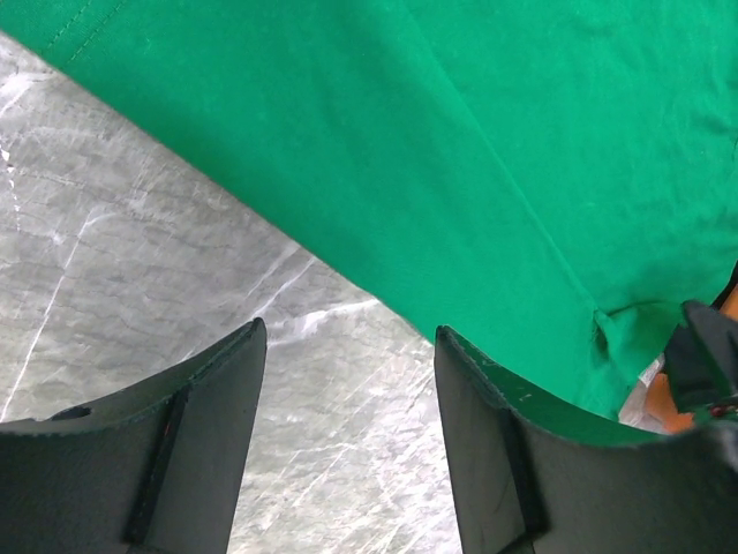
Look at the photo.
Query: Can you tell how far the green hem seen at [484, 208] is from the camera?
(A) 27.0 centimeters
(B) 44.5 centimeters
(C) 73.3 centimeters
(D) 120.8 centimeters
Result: A
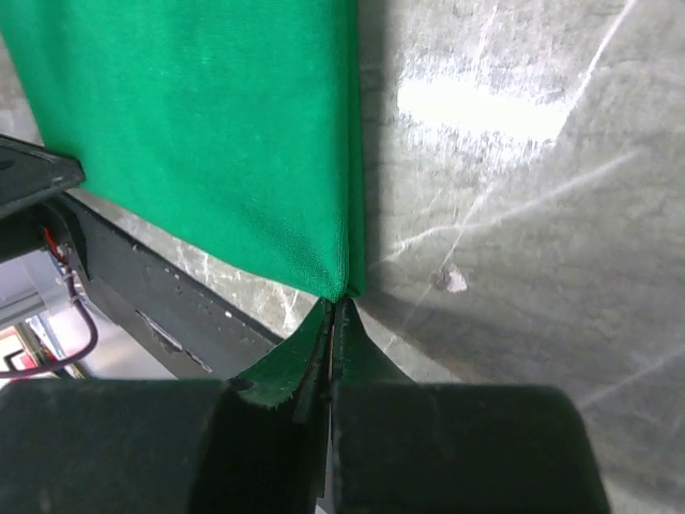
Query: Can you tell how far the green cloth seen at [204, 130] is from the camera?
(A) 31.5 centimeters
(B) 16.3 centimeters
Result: B
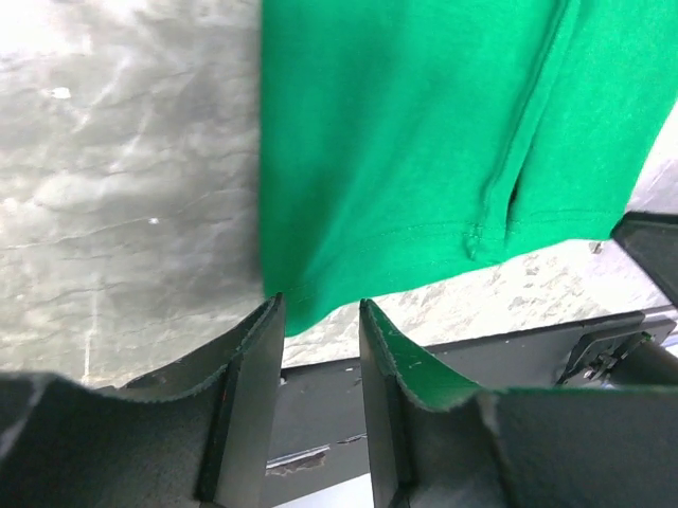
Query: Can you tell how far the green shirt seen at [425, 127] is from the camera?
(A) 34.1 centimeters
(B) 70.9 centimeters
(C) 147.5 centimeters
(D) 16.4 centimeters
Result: D
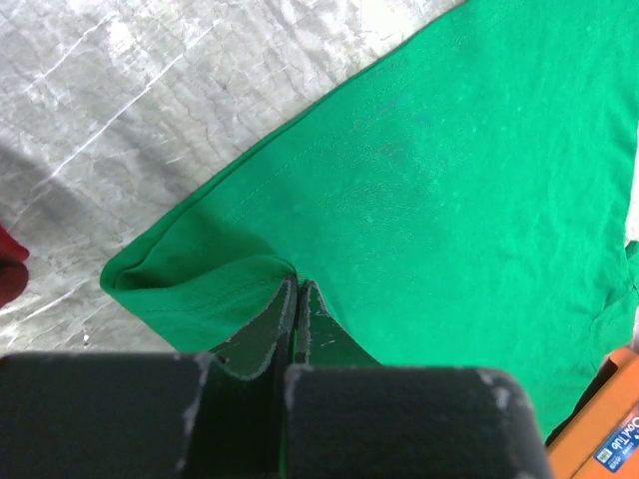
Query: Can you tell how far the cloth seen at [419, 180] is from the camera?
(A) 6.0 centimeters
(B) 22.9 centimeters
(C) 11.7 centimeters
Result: B
